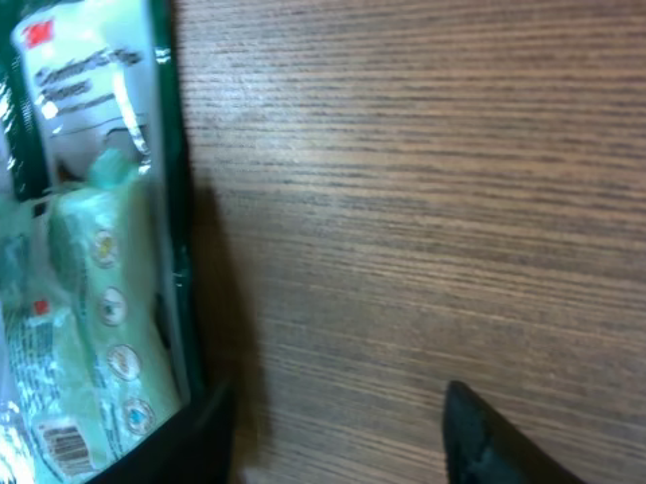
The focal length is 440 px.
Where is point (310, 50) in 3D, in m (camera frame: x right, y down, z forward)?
(-0.004, -0.063, 0.144)

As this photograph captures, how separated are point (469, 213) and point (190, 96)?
4.31 inches

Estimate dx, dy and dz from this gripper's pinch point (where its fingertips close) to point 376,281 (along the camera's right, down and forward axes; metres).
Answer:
(0.014, -0.022, 0.047)

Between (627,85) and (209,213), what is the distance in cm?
13.7

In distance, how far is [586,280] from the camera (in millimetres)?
118

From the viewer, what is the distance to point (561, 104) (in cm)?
11.7

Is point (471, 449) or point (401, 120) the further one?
point (401, 120)

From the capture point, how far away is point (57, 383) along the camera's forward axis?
170 millimetres

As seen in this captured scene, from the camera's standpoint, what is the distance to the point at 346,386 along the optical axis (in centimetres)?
15.0

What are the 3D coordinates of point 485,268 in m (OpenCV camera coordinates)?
(0.048, 0.008, 0.128)

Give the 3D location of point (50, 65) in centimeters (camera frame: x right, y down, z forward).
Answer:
(-10.7, -6.9, 17.3)

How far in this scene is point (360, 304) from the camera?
14.5 centimetres

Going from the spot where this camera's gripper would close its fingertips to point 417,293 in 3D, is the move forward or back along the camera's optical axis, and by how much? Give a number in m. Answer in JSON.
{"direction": "forward", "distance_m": 0.042}

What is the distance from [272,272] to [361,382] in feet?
0.161

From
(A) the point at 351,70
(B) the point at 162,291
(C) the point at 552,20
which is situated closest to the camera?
(C) the point at 552,20

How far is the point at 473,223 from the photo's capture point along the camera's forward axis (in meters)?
0.129

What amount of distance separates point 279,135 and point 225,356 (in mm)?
86

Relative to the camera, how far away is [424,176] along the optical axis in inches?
5.24

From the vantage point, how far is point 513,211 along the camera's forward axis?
0.124m

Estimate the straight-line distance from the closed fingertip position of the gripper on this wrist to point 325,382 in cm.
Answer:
6.0

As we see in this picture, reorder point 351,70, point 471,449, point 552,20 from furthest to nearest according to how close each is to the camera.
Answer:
point 351,70, point 552,20, point 471,449

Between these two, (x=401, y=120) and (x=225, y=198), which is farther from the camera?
(x=225, y=198)

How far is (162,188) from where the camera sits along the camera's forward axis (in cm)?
16.0

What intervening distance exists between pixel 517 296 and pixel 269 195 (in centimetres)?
8.7

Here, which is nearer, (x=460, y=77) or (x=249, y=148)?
(x=460, y=77)

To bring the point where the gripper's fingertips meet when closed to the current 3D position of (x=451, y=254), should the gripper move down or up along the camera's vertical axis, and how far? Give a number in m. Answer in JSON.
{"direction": "up", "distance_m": 0.031}

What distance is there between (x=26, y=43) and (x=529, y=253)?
0.669ft
